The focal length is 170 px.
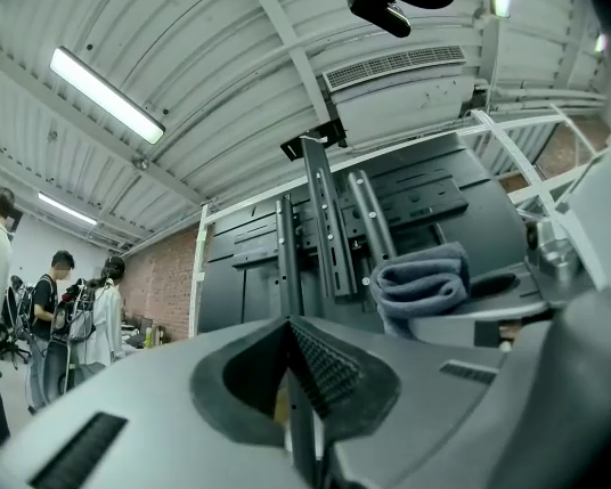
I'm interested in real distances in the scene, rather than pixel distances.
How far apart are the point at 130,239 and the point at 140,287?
4.515 ft

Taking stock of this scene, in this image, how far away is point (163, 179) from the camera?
1652 mm

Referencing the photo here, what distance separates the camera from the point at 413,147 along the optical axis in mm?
511

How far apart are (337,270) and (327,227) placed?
0.11 meters

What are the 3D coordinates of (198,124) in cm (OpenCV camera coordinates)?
(-102.1, -117.5, 126.8)

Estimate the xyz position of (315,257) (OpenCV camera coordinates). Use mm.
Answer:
(26, 34, 467)

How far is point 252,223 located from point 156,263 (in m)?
2.97

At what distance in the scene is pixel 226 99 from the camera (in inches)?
44.09

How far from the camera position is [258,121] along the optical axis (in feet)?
4.53

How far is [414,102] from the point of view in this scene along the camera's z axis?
3.494ft

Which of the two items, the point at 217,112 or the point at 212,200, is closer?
the point at 217,112

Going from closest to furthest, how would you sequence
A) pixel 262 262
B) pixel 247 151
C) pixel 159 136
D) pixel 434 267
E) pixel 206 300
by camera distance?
pixel 434 267 < pixel 262 262 < pixel 206 300 < pixel 159 136 < pixel 247 151

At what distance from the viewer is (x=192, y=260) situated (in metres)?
2.00

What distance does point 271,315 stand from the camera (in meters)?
0.48

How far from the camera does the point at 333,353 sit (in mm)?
69

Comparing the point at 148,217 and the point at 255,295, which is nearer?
the point at 255,295

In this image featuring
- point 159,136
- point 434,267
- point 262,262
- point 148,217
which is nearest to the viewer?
point 434,267

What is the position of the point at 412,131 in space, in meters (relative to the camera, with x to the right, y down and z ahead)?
(1.019, -1.020, 1.307)

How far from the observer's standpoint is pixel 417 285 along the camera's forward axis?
115 mm

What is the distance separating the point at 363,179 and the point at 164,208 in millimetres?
3200

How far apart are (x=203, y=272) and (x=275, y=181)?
54.33 inches

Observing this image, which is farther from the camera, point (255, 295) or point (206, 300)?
point (206, 300)

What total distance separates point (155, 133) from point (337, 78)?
148.1 centimetres
